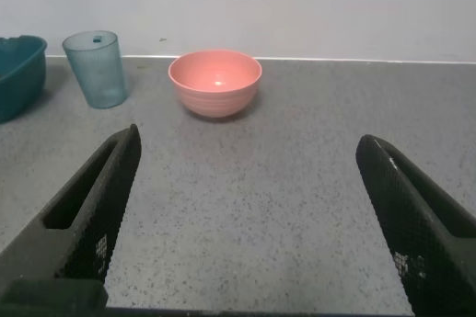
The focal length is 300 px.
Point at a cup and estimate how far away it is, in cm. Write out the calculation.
Position in the image: (103, 85)
Edges: (88, 31), (101, 108)
Size in pixels = √((101 - 88)² + (108 - 31)²) = 78 px
Actual size ≈ 13.2 cm
Distance = focal length × actual size / size in pixels = 300 × 13.2 / 78 = 50.8 cm
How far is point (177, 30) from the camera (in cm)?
63.8
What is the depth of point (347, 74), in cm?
61.1
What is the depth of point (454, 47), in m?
0.634
